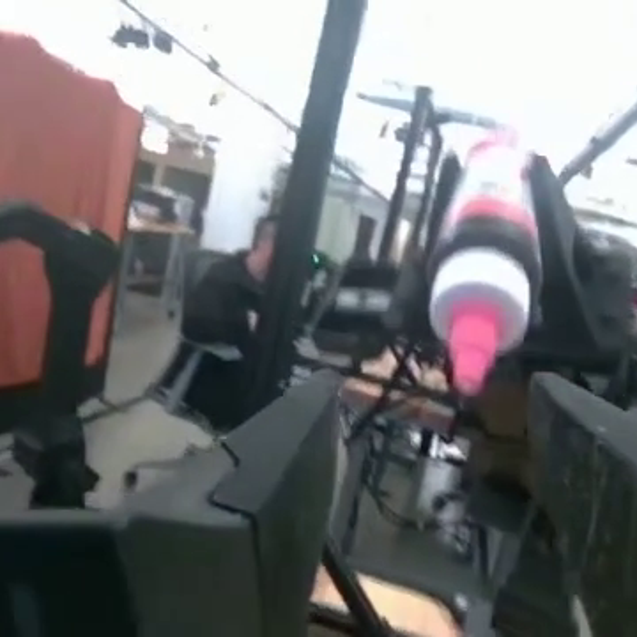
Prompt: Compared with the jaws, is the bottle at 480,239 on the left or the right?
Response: right

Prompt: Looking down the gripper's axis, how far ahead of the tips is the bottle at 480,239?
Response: 9.4 centimetres

